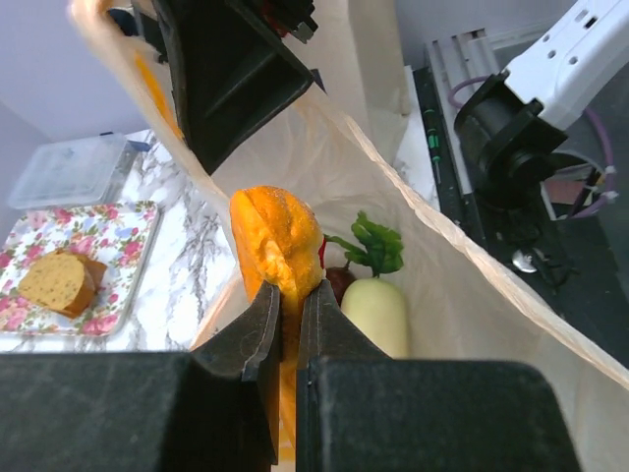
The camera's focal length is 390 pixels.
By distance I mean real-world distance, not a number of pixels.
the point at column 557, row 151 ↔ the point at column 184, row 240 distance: 20 inches
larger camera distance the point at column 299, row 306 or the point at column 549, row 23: The point at column 549, row 23
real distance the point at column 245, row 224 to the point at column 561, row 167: 18 inches
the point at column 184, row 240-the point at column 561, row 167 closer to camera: The point at column 561, row 167
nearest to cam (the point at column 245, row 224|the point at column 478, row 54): The point at column 245, row 224
